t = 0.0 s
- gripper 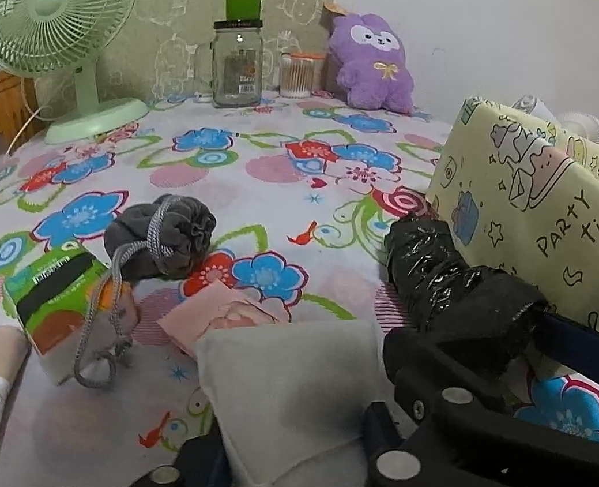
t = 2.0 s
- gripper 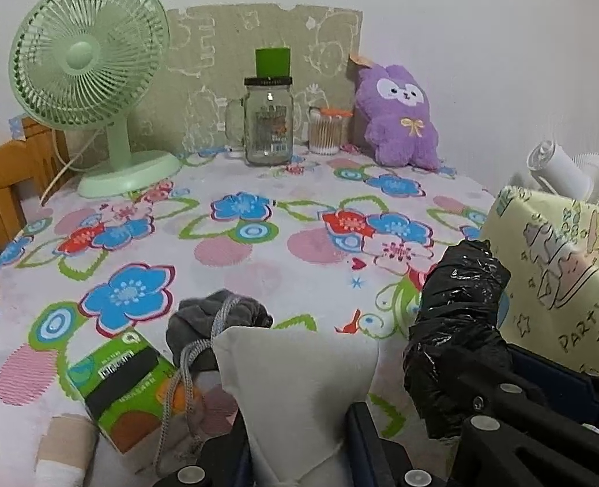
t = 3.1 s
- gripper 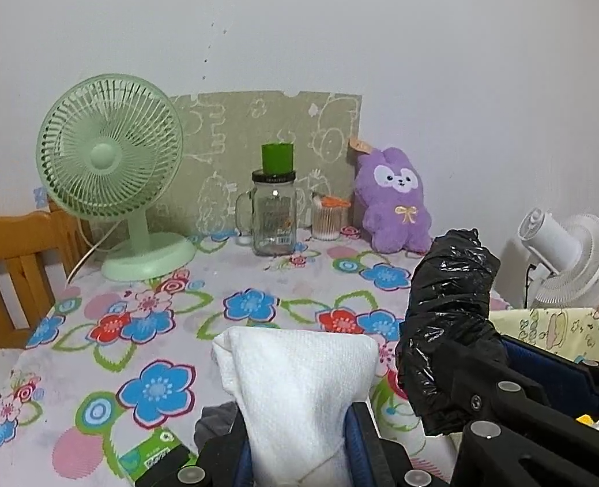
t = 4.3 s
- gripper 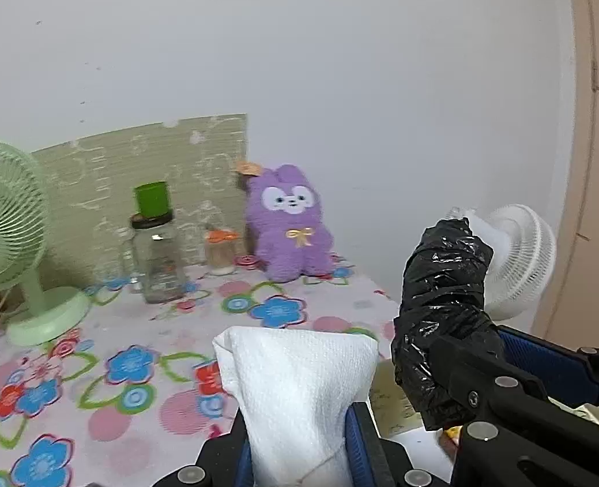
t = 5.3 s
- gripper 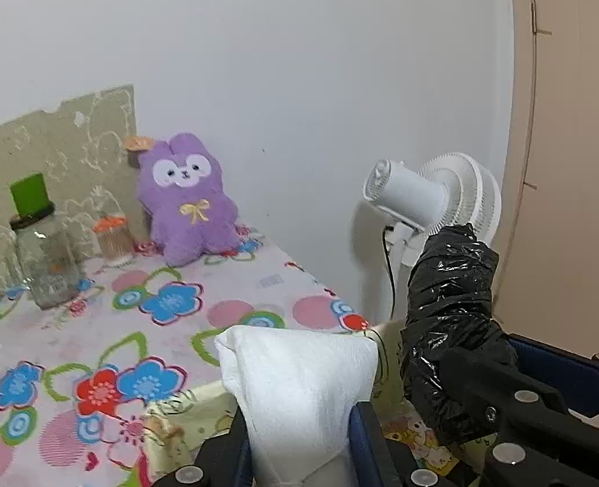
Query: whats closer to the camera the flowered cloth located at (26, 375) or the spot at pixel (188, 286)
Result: The flowered cloth located at (26, 375)
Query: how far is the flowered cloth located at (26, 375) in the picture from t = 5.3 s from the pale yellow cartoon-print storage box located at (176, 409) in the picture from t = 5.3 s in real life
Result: 29.6 centimeters
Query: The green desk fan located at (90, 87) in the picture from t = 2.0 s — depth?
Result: 35.6 centimeters
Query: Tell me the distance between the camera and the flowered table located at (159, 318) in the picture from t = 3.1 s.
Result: 43.5 centimeters
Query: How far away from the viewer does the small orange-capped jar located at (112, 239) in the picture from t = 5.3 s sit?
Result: 50.2 centimeters
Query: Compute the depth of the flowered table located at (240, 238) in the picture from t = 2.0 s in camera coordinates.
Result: 34.4 centimeters
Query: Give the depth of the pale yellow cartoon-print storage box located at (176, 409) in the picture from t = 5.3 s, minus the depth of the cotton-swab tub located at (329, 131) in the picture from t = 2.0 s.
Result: -44.7 centimeters
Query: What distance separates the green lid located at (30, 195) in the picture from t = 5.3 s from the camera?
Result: 37.4 centimeters
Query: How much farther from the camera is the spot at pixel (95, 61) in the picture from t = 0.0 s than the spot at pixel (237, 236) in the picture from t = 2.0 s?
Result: 8.2 centimeters
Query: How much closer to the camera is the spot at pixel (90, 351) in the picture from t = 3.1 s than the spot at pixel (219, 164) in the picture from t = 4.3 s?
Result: 29.3 centimeters
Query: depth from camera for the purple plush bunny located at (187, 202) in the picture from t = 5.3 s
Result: 50.7 centimeters
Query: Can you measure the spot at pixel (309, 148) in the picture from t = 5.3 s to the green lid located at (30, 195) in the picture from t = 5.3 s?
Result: 52.8 centimeters
